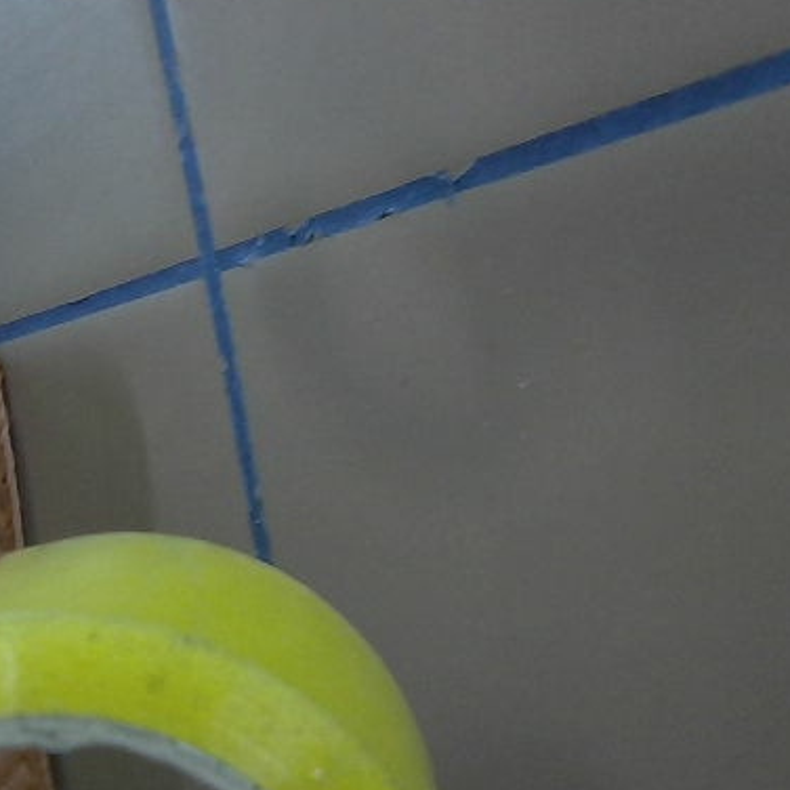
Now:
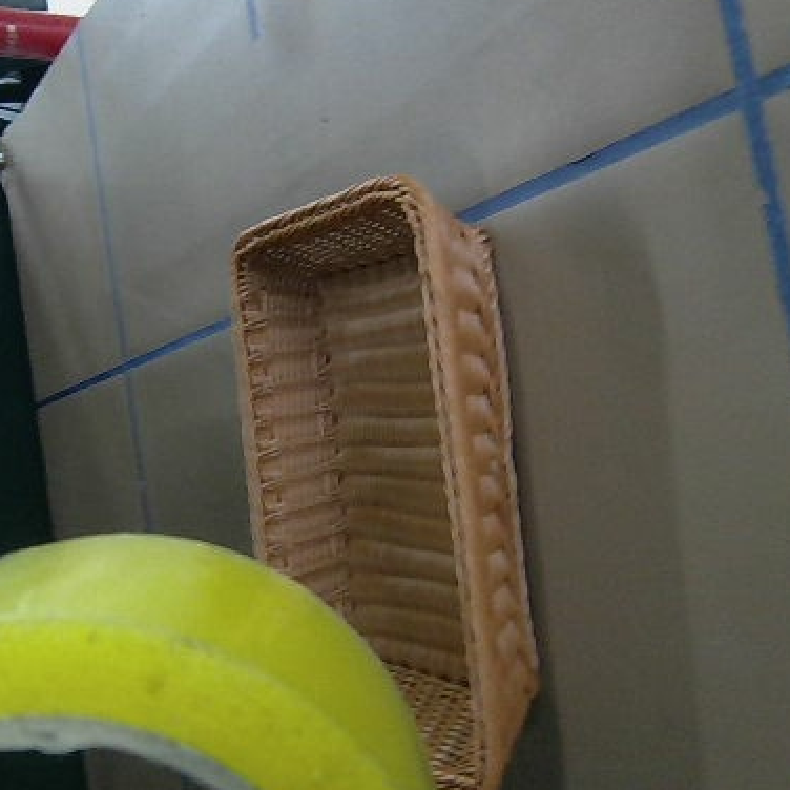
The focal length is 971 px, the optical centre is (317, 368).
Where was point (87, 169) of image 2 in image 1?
out of view
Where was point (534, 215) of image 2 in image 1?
[39, 349]
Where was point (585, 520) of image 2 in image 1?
hidden
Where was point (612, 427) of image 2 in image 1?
hidden
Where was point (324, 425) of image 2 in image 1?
out of view
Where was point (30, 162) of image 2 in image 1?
out of view
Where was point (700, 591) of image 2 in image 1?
hidden
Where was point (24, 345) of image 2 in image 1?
out of view
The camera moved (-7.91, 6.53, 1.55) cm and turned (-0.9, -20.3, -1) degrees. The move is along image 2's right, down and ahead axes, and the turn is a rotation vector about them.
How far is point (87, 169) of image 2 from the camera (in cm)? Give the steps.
In image 1: out of view, so can't triangulate
Estimated depth ~ 118.2 cm
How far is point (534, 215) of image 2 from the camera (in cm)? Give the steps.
In image 1: (39, 349)
Lens distortion: small
With the camera's turn undone = (39, 349) rotated by (0.9, 20.3, 1) degrees = (391, 333)
Parallax in x = 391 - 534 = -143 px
Pixels from centre = 391 - 317 = 74 px
Depth = (focal length * move right - pixels from centre * move ahead) / parallax = (971 * (-7.91) - 74 * 1.55) / (-143) = (-7680.61 - 114.7) / (-143) = -7795.31 / (-143) = 54.5 cm
